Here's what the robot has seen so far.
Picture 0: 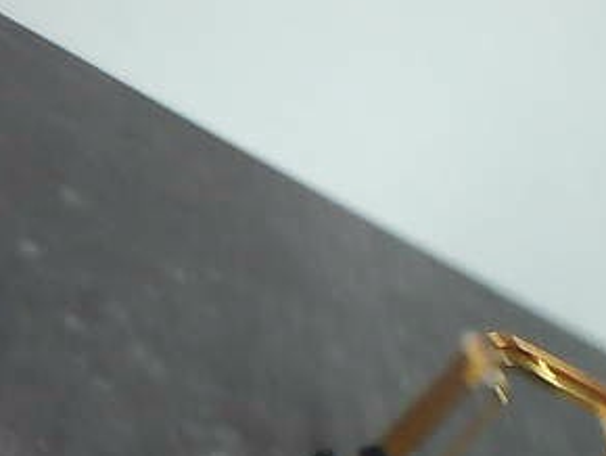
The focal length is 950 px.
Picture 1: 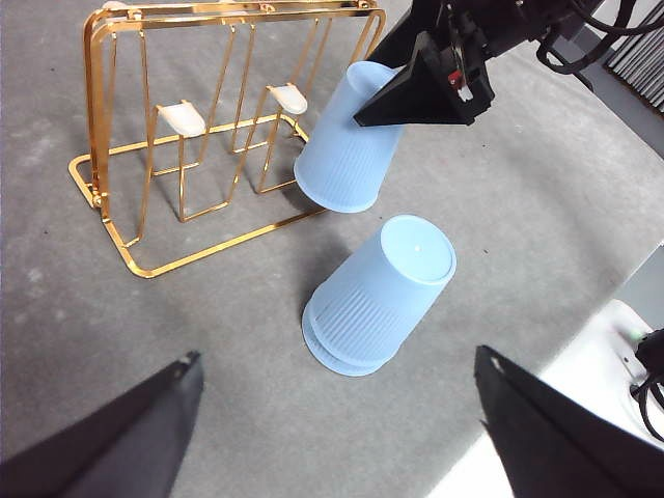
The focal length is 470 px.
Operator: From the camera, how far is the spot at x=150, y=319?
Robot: about 14.4 inches
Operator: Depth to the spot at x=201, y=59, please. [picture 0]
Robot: about 32.0 inches
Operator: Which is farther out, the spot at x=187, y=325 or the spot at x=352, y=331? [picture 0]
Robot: the spot at x=352, y=331
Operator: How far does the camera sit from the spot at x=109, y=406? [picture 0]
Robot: about 19.2 inches
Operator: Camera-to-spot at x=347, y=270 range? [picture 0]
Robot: about 30.5 inches
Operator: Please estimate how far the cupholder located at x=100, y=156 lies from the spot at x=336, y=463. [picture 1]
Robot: about 11.3 inches
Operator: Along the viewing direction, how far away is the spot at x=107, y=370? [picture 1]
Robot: about 13.2 inches
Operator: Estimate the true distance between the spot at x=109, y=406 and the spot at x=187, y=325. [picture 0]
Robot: about 4.0 inches
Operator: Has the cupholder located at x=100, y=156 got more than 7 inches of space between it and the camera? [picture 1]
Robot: yes
